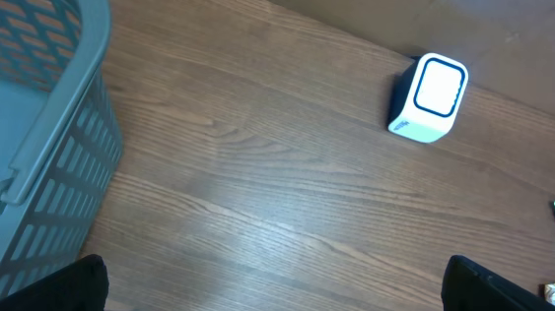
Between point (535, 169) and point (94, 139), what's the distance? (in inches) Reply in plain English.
About 28.8 inches, straight-line.
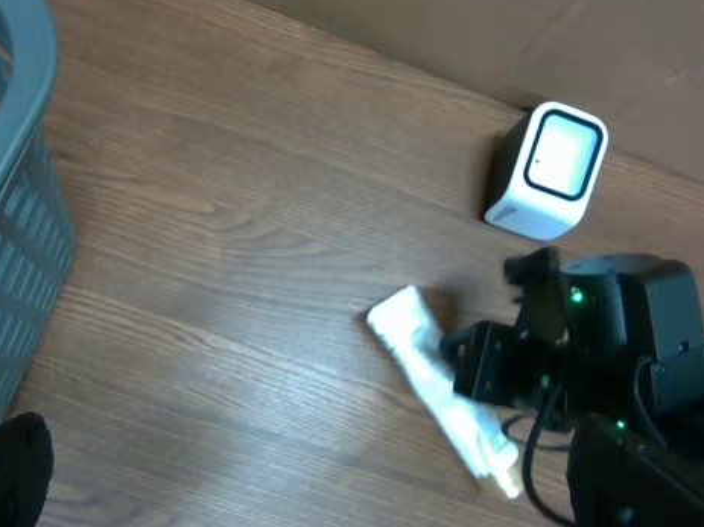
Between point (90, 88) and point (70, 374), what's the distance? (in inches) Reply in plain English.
About 11.3 inches, straight-line.
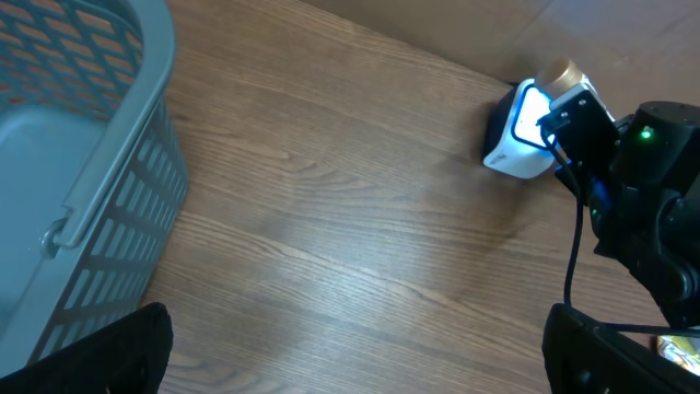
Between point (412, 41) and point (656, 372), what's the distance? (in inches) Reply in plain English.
About 23.5 inches, straight-line.
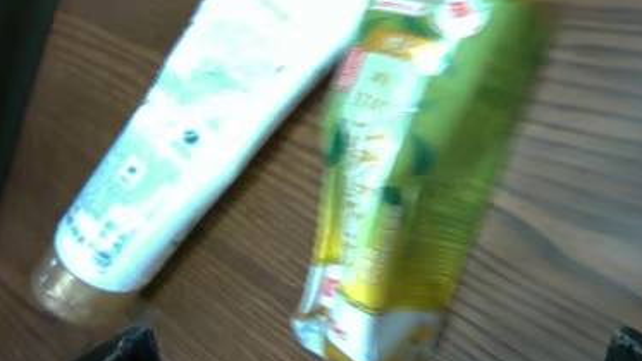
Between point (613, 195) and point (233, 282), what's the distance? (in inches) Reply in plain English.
About 6.7 inches, straight-line.
